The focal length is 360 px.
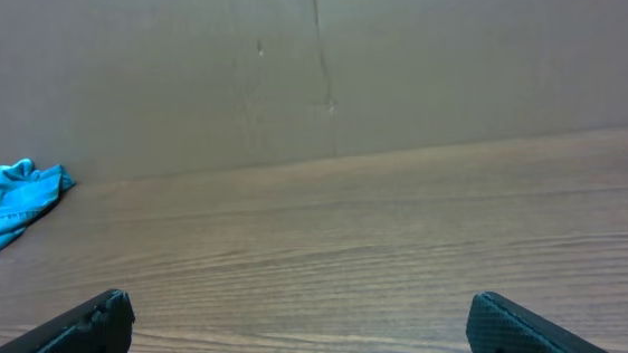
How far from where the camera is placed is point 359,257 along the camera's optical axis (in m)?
0.393

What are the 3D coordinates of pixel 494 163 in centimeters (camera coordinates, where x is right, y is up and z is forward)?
(25.5, 1.8, 52.2)

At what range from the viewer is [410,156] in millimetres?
591

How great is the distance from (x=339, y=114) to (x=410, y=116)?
0.117m

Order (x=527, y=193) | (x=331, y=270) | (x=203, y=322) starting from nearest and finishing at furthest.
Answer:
(x=203, y=322) < (x=331, y=270) < (x=527, y=193)

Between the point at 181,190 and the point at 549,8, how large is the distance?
63.1 centimetres

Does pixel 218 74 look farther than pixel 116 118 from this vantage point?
No

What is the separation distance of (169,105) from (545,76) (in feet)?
2.026

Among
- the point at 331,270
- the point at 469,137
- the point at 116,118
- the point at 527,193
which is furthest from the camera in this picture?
the point at 116,118

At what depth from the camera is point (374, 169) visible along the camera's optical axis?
578mm

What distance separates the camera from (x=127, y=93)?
65.9cm

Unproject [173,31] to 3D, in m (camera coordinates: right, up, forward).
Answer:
(-0.236, 0.243, 0.598)

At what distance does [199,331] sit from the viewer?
33.7cm

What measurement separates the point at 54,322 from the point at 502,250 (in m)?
0.378

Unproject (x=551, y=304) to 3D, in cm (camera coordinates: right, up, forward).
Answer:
(19.1, -10.3, 29.7)

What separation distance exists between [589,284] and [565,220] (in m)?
0.095

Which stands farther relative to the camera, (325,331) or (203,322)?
(203,322)

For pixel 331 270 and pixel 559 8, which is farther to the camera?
pixel 559 8

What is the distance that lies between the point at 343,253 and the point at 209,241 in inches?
7.29

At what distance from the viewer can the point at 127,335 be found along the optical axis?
0.302 feet

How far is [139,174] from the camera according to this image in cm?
73.4

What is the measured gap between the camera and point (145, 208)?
23.65 inches

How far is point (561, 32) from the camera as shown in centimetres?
51.6
